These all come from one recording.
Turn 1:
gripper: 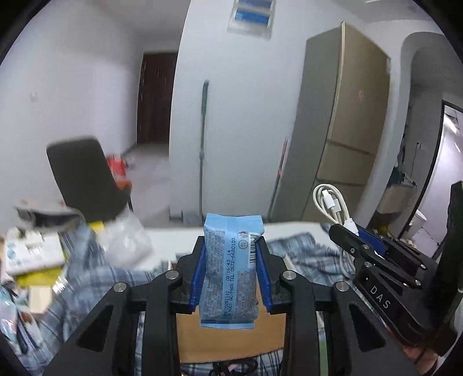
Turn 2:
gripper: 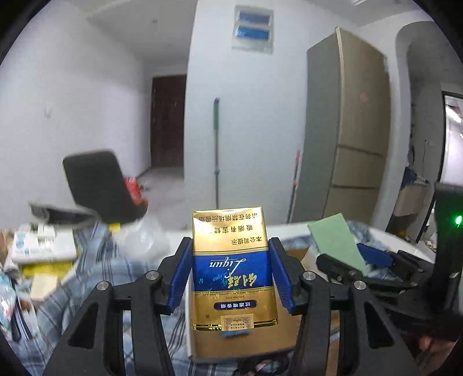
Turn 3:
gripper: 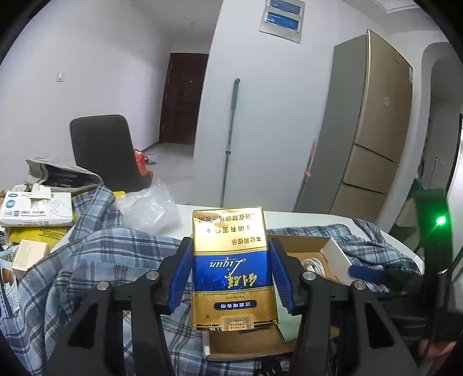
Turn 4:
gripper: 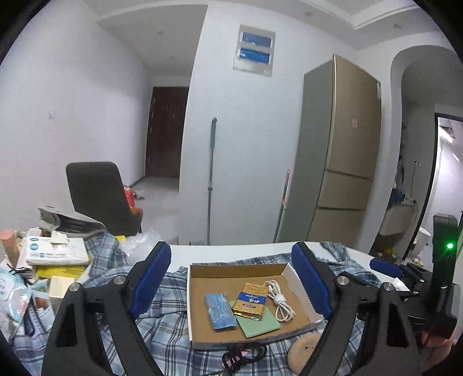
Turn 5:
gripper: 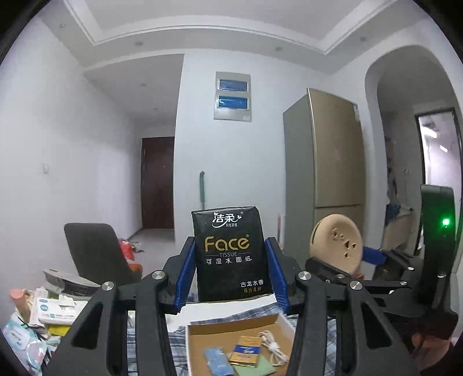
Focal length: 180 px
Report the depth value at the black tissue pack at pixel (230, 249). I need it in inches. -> about 4 inches
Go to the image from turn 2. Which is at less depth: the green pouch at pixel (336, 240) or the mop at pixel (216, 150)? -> the green pouch
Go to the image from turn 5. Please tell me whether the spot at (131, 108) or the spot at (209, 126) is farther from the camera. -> the spot at (131, 108)
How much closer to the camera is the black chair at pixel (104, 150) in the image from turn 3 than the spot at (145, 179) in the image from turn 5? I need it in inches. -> 123 inches
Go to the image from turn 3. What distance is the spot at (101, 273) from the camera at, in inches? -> about 6 inches
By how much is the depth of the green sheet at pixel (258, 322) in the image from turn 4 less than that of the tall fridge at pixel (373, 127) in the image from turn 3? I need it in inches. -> 19 inches
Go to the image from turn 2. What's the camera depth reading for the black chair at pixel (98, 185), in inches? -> about 26 inches
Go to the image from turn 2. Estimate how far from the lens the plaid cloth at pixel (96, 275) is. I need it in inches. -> about 7 inches
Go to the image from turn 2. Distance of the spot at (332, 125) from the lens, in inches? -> about 35 inches
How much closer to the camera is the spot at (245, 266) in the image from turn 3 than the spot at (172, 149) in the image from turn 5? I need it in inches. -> 146 inches
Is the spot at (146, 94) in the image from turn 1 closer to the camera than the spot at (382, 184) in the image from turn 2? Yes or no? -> no
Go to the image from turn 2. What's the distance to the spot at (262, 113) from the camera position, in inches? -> about 48 inches
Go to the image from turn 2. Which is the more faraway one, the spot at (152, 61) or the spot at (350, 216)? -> the spot at (152, 61)
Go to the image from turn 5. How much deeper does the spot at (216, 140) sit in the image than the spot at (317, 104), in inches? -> about 16 inches
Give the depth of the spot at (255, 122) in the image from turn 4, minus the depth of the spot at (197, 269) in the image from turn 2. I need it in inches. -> 48 inches
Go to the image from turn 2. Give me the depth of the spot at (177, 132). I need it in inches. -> about 141 inches
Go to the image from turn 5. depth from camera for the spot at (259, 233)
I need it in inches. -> about 4 inches
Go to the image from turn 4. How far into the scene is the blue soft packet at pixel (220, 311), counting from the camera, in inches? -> about 10 inches
